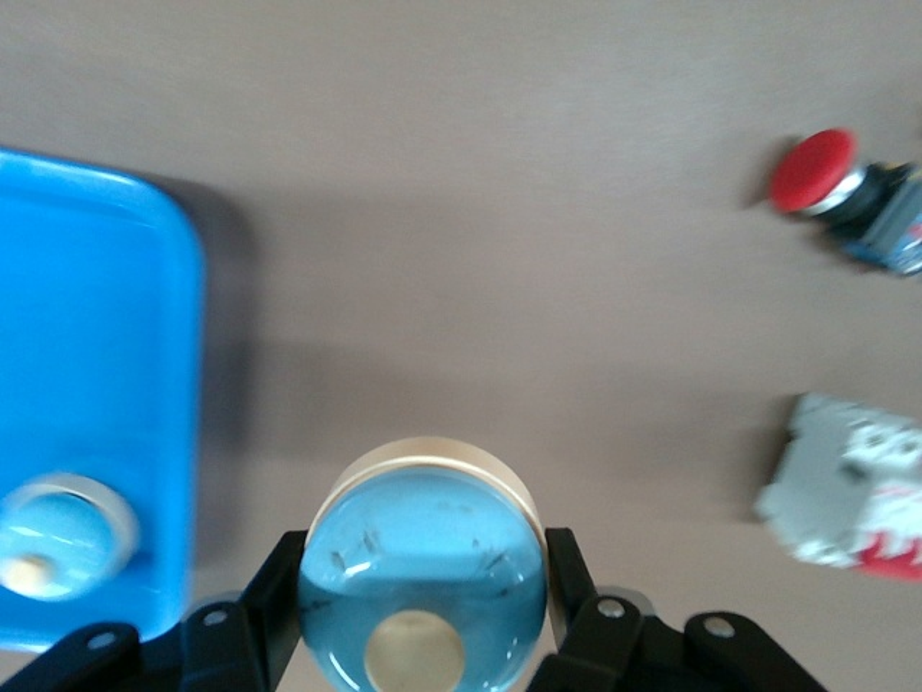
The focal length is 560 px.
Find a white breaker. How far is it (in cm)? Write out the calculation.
Location: (849, 483)
Edges: (833, 567), (862, 405)
Apparent size = sqrt((862 - 833)^2 + (567 - 405)^2) = 165 px
Real size: about 8.1 cm
Depth = focal length * real size / apparent size = 560 * 8.1 / 165 = 27.5 cm
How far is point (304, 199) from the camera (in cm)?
26.4
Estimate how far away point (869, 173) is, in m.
0.24
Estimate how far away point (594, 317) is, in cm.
28.4
